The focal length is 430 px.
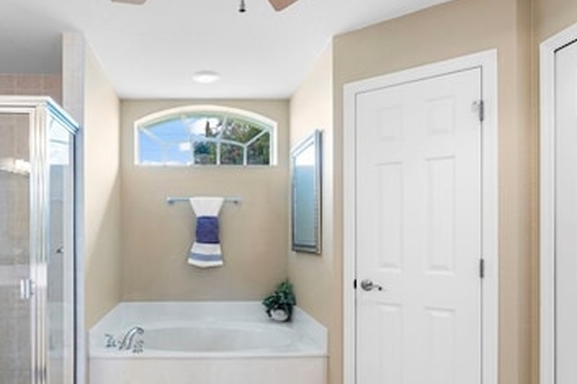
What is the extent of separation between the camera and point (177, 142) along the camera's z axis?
157 inches

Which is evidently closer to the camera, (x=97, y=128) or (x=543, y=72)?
(x=543, y=72)

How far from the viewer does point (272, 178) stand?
4091 mm

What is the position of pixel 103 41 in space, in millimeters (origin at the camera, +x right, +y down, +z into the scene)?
(-1187, -950, 2649)

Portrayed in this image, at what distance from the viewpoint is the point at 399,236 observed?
2.56 meters

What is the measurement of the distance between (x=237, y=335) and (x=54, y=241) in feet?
6.08

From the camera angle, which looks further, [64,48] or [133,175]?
[133,175]

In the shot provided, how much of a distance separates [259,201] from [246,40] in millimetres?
1624

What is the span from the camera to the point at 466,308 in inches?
93.5

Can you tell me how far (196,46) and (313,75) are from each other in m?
0.94

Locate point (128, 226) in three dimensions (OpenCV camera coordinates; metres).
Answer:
(-1.51, 0.32, 3.77)

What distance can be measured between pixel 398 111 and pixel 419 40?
39 cm

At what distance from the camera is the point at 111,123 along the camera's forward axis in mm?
3473

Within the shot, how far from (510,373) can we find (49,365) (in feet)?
7.68

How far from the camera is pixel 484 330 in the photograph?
2327 millimetres

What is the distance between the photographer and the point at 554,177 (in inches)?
88.6

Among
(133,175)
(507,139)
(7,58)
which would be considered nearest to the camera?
(507,139)

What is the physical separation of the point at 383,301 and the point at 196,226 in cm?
186

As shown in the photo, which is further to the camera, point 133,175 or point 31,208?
point 133,175

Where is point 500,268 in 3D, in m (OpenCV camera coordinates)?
(1.01, 0.40, 2.32)

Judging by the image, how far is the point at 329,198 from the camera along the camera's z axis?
2929mm

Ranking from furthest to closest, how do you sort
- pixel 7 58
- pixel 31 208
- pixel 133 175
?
pixel 133 175 > pixel 7 58 > pixel 31 208

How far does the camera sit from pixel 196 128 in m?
4.06
